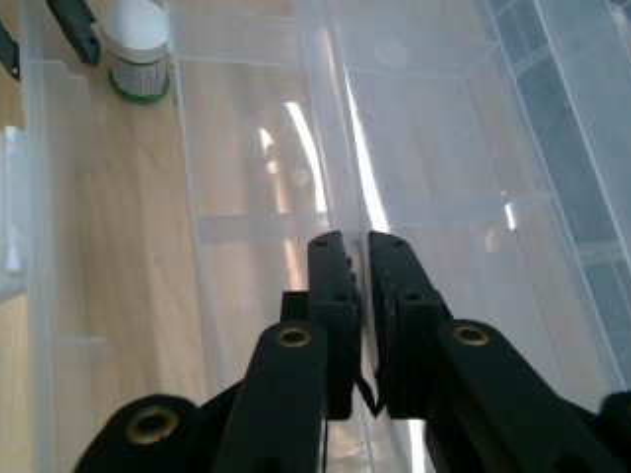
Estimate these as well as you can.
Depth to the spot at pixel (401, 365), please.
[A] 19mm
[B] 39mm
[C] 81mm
C
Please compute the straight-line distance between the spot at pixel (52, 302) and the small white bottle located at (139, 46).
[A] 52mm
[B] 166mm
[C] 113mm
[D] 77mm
B
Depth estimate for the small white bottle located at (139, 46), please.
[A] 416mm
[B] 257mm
B
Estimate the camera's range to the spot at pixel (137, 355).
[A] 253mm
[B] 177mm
A
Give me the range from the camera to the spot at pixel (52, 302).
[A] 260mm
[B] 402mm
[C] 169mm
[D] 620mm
C
